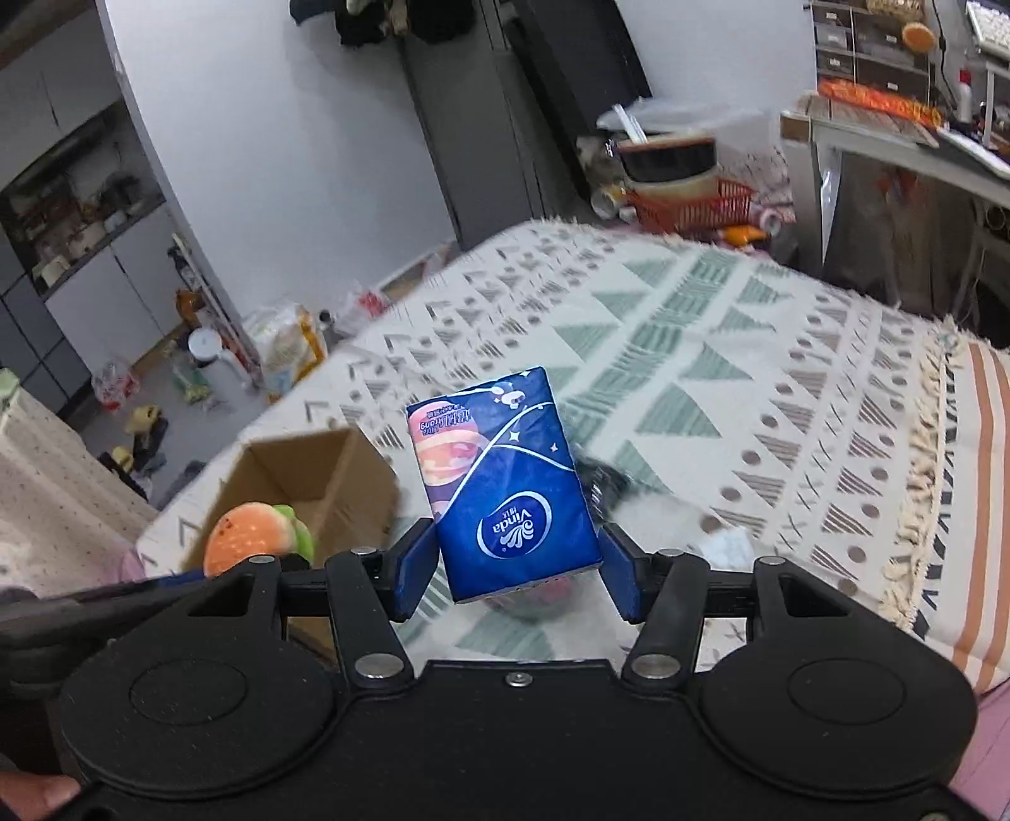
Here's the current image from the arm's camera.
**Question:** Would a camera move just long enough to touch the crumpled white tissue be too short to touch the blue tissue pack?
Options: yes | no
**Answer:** no

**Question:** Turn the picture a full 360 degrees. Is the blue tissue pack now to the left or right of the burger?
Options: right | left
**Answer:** right

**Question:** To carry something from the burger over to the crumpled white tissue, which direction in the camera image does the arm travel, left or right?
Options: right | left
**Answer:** right

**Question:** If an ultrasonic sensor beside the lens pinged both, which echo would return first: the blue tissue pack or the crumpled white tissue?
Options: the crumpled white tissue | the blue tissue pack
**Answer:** the blue tissue pack

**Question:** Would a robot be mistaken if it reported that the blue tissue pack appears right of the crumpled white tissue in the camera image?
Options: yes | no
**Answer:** yes

